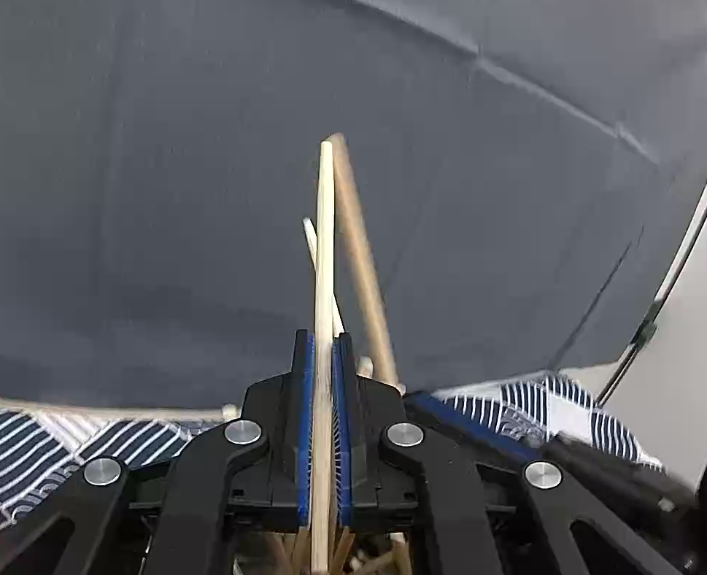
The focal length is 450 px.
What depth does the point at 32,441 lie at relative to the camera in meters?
0.25

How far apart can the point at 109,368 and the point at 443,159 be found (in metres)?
0.27

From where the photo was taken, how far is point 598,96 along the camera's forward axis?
12.84 inches

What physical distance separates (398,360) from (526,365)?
0.725 ft

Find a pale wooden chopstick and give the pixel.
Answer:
[325,256]

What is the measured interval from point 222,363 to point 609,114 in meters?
0.40

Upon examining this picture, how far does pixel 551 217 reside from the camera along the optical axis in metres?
0.38

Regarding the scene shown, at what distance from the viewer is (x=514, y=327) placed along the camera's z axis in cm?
46.1

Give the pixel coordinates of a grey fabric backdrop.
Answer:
[175,88]

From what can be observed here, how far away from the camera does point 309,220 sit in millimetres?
268

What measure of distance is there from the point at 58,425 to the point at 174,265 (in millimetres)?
161

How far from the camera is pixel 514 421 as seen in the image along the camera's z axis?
46.7 cm

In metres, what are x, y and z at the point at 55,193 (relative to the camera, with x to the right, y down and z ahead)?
(-0.156, -0.046, 0.195)

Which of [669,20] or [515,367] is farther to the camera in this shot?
[515,367]

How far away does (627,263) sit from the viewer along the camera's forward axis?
1.706 ft

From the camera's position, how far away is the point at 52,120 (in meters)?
0.17

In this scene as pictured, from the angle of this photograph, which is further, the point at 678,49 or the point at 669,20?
the point at 678,49

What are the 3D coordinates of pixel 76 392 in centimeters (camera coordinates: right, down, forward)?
(-19.7, 8.2, 27.5)

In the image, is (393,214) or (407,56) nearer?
(407,56)
